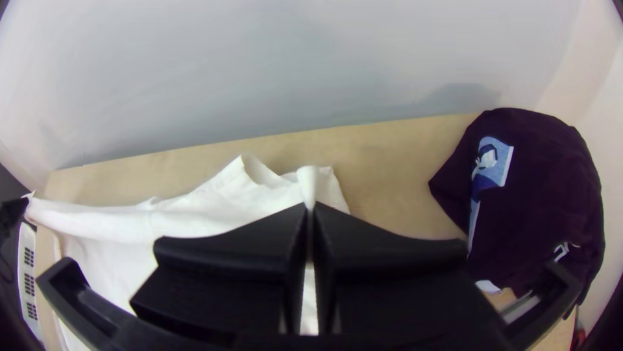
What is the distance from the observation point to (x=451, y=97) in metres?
0.334

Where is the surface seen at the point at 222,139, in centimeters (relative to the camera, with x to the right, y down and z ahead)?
(-14.5, -1.5, 34.1)

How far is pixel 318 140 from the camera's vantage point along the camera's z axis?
271 millimetres

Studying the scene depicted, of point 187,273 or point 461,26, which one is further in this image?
point 461,26

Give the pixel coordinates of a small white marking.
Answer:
[564,251]

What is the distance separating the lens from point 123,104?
0.248 metres

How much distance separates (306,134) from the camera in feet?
0.912

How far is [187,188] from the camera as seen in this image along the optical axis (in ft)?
0.816

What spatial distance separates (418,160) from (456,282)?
23.1 centimetres

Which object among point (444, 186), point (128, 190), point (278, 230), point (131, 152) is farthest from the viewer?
point (131, 152)

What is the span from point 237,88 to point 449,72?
0.317 m

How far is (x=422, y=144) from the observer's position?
25.4 cm

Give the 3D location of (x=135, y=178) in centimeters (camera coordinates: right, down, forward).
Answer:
(-27.4, 4.6, 26.4)

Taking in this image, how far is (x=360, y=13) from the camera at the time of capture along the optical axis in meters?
0.213

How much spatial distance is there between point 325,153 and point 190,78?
0.649 feet

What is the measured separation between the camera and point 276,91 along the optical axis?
0.944 feet

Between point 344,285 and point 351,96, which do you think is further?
point 351,96

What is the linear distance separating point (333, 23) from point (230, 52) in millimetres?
124
